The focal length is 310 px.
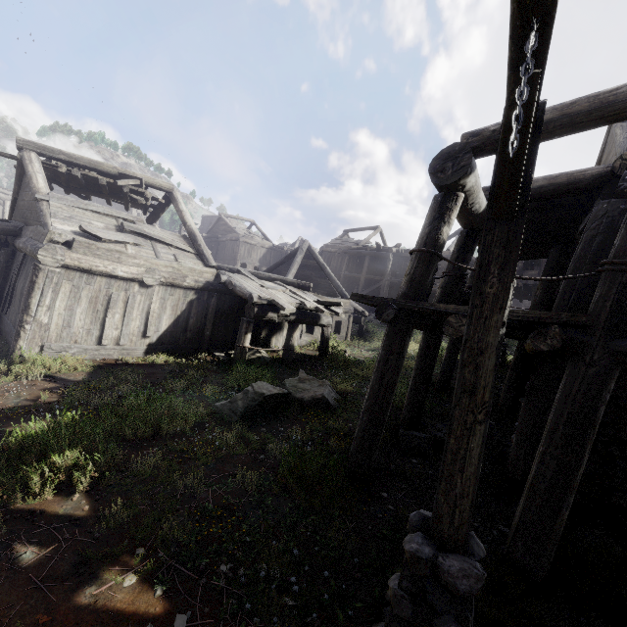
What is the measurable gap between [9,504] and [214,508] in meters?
2.37

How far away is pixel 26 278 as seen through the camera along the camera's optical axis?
842 cm

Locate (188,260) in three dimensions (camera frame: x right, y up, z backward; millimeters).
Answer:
(-4470, 1911, -11219)

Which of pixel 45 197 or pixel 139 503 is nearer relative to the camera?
pixel 139 503

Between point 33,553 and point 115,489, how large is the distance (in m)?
1.05

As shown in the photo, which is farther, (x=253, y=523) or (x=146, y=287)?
(x=146, y=287)

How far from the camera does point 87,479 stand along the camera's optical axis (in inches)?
162

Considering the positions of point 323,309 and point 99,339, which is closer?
point 99,339

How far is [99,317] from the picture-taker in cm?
916

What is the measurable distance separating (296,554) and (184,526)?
4.70 feet

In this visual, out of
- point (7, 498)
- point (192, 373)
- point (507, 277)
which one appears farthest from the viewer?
point (192, 373)

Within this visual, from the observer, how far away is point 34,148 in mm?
10648

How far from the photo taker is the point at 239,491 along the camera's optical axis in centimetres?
466

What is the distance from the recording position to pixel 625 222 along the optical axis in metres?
3.53

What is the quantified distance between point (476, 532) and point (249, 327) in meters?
7.96

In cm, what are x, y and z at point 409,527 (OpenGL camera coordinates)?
(88, -194, -284)

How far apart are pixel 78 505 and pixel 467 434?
182 inches

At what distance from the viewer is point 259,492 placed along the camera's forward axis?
471 centimetres

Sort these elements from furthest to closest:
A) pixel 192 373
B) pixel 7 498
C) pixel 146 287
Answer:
pixel 146 287 → pixel 192 373 → pixel 7 498

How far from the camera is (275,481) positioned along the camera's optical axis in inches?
198

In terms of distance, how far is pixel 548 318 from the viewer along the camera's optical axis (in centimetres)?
376

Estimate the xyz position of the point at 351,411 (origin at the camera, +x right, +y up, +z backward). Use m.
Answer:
(1.01, -2.63, -8.38)

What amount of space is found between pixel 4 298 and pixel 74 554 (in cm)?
1023
